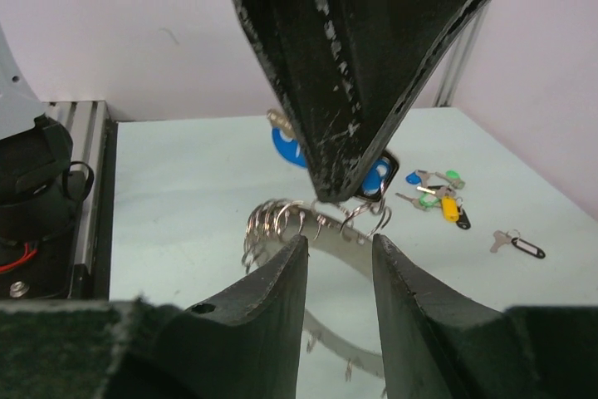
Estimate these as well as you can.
- forward reach from the fingertips to the small key at (502, 238): 20.4 cm
- end effector lateral offset to the small key at (502, 238): 23.6 cm right
